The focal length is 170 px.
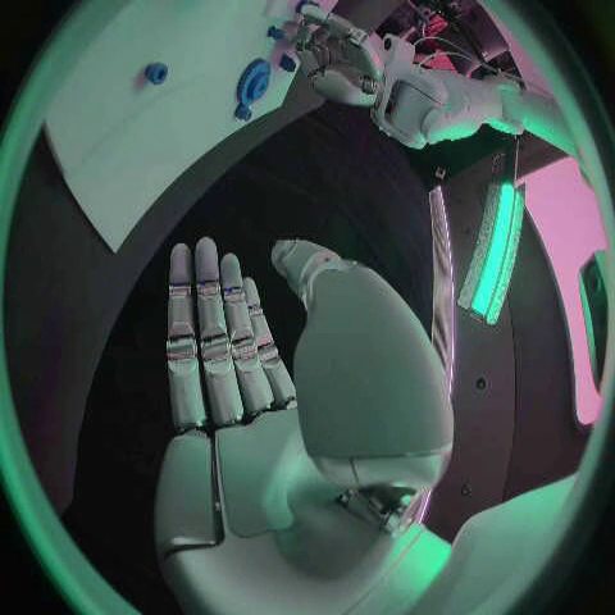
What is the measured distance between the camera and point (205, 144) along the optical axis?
7.40 inches

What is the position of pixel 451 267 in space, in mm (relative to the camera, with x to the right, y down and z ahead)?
(1642, -358, 1474)

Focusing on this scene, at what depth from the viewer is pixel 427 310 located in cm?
136.5

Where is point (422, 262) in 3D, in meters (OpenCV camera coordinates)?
(1.151, -0.352, 1.418)

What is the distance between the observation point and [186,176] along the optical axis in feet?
0.66

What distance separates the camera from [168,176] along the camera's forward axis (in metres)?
0.16

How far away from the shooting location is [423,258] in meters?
1.46

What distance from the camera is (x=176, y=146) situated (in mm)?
139

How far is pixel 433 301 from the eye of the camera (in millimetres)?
1507

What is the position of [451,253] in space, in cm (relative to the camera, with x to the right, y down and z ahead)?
(171.4, -50.4, 152.1)

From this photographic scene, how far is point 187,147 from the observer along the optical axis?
16.0cm

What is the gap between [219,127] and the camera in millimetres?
187
